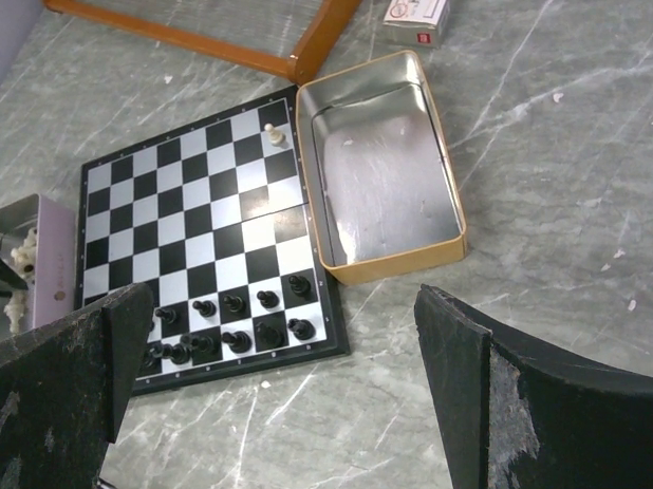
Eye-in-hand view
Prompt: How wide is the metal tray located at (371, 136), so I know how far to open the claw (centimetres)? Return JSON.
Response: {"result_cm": 12.9}

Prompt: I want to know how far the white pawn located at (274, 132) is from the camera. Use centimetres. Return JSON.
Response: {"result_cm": 46.2}

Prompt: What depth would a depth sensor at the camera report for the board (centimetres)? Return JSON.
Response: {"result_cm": 46.7}

